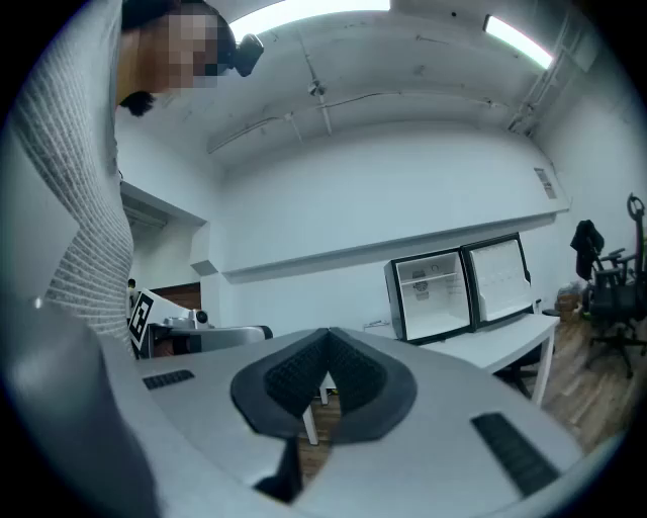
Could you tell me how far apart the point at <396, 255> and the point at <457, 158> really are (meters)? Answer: about 1.43 metres
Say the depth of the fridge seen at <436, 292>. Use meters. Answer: about 0.88 metres
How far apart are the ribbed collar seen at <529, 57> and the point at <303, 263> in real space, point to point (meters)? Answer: can't see any ribbed collar
